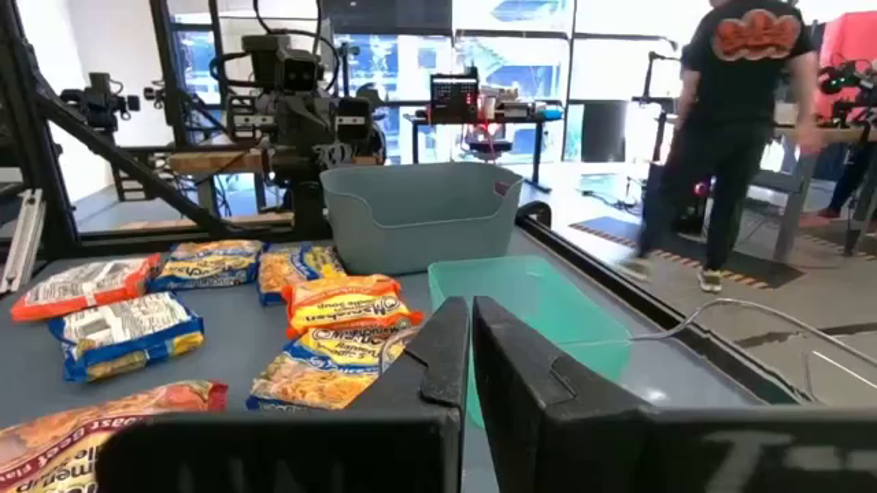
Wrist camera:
how far left or right do the fingers have to go to be in line with the red ramen packet at pixel (50, 447)
I need it in metres. Format: JSON Use signs: + is right.

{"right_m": -0.235}

Where does the red-and-yellow noodle packet at pixel (354, 301) sit laterally compared with the fingertips in metres? Format: JSON Positive means right.

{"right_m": -0.095}

State the up/down offset of the red ramen packet at pixel (50, 447) from the gripper's pointing line in the gripper's own frame. I need it in metres. Format: JSON Positive means up.

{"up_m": -0.144}

How far away does the red ramen packet at pixel (50, 447) sit from the point where this was shot in metres? Format: JSON

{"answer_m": 0.257}

In the direction the gripper is pointing, how far off is the red-and-yellow noodle packet at pixel (354, 301) in metres? Format: JSON

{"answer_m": 0.311}

